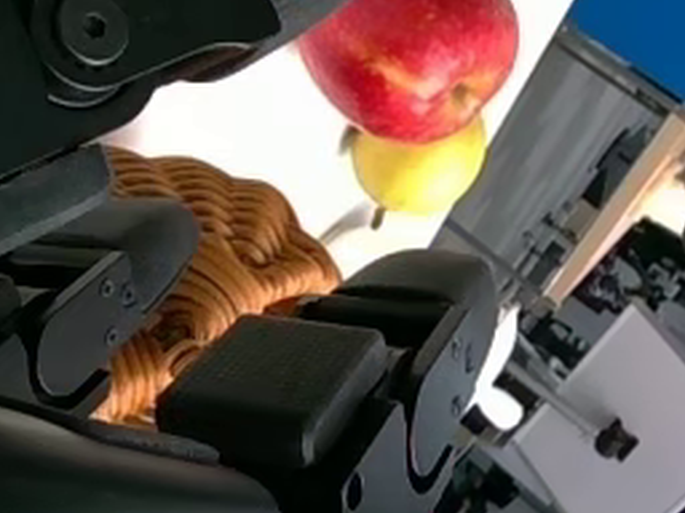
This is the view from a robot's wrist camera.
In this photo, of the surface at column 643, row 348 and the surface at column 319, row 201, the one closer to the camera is the surface at column 319, row 201.
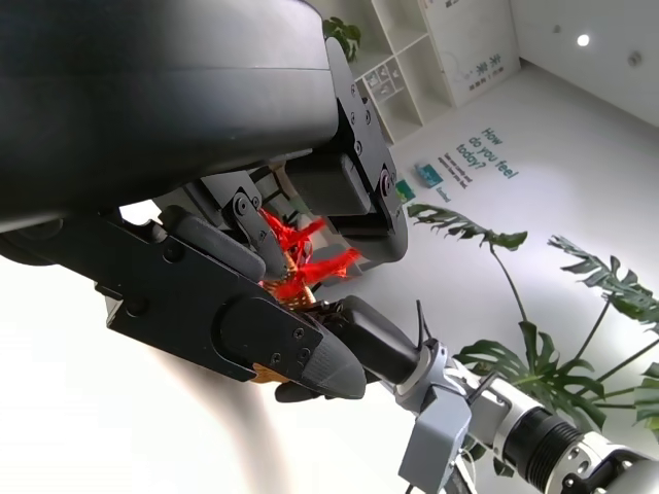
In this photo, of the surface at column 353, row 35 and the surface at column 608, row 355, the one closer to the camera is the surface at column 608, row 355.
